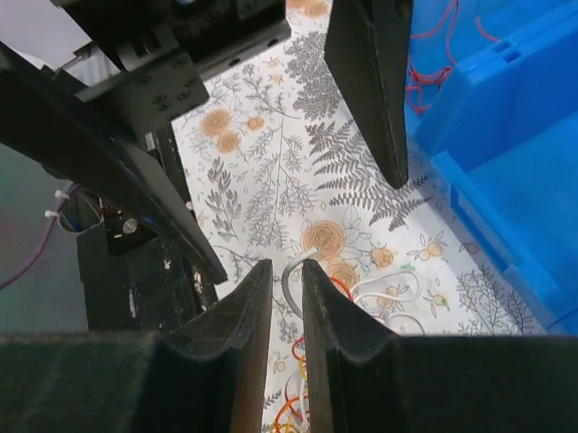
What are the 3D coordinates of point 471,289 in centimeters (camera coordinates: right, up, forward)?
(14.3, -5.7, 30.7)

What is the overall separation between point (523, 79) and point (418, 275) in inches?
6.42

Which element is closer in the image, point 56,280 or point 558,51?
point 558,51

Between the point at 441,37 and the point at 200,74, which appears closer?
the point at 200,74

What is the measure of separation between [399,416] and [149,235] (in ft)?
1.429

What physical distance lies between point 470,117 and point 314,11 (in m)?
0.319

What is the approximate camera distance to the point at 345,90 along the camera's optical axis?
0.600 ft

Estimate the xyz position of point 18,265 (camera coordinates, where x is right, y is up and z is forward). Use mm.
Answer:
(-335, -60, 484)

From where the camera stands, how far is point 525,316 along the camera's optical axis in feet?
0.942

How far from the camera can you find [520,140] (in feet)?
1.101

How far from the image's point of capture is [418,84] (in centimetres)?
39.7

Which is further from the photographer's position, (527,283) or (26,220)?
(26,220)

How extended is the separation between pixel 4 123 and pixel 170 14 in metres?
0.067

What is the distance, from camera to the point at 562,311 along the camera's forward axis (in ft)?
0.750

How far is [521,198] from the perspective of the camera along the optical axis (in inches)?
12.70

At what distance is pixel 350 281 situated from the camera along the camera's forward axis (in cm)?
34.1

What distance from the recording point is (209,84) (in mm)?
515

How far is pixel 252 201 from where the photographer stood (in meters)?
0.411

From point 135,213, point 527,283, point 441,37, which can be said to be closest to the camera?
point 135,213

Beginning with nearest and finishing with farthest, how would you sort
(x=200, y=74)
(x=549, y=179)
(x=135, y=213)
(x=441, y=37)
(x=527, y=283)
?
(x=135, y=213), (x=200, y=74), (x=527, y=283), (x=549, y=179), (x=441, y=37)

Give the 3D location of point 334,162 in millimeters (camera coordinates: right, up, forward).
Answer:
(46, 54, 400)

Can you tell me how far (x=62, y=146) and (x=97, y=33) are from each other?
0.043 metres

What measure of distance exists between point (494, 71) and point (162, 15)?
21.6 cm
